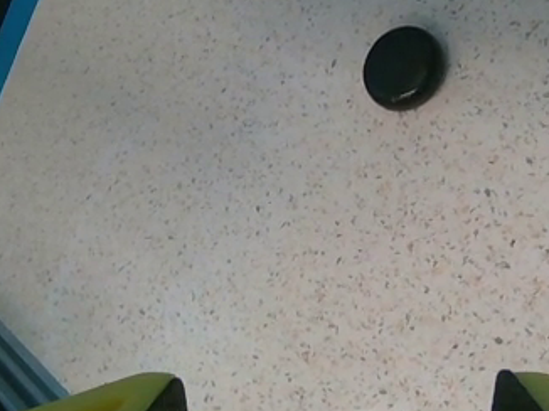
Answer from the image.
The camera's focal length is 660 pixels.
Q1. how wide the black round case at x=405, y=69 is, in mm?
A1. Around 48 mm.

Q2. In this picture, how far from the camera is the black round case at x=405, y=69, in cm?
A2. Around 36.8 cm.

